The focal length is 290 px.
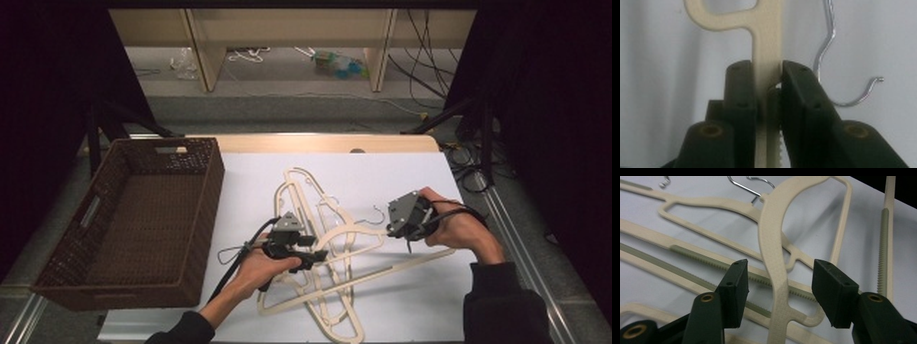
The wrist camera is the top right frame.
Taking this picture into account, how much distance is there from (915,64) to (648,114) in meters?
0.19

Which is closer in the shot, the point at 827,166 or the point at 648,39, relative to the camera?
the point at 827,166

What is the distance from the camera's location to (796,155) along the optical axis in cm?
8.3

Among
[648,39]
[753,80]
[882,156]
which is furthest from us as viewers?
[648,39]

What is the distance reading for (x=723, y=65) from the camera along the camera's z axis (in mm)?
168

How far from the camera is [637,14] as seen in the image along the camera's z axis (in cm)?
14.9

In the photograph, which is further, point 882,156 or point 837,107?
point 837,107

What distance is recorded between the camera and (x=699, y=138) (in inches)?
2.66

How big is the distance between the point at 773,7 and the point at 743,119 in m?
0.04

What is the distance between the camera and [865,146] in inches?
2.71

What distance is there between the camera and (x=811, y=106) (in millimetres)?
79

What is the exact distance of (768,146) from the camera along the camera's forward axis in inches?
3.89

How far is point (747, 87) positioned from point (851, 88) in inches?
5.16

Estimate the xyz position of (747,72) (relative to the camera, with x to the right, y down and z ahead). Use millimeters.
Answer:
(-7, -4, 97)

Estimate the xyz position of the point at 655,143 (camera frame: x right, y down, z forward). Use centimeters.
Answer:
(-6.2, 3.3, 15.6)

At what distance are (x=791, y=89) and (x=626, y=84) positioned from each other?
10.2 cm

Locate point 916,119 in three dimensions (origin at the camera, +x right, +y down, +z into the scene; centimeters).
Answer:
(10.8, 2.6, 22.7)

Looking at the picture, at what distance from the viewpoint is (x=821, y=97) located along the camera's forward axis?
8.3 cm

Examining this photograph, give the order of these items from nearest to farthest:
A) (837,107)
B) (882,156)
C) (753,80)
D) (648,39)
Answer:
(882,156)
(753,80)
(648,39)
(837,107)

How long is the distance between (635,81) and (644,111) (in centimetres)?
1.7

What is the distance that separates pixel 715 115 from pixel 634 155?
0.09 m

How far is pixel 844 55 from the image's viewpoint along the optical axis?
0.20m

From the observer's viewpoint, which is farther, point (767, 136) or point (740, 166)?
point (767, 136)
